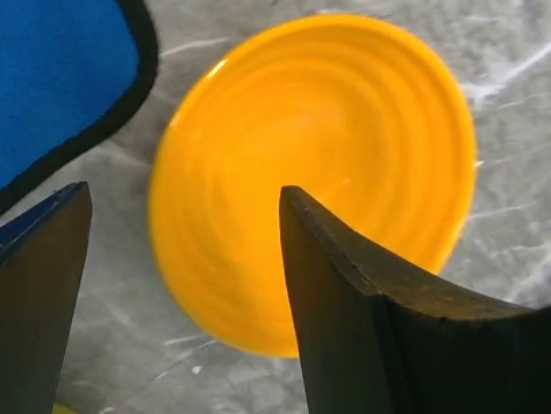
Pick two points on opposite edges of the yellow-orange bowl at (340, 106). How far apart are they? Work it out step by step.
Real size ≈ 12.4 cm
Edge pixels: (158, 265), (457, 87)
Size in the image = √((457 − 158)² + (265 − 87)²) = 348 px
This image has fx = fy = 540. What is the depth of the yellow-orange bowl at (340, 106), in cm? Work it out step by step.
Depth = focal length × real size / size in the image = 540 × 12.4 / 348 = 19.2 cm
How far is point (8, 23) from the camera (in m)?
0.19
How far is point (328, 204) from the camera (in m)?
0.23
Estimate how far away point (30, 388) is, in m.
0.10
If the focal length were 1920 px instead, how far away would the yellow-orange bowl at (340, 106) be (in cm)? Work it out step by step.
Depth = focal length × real size / size in the image = 1920 × 12.4 / 348 = 68.4 cm
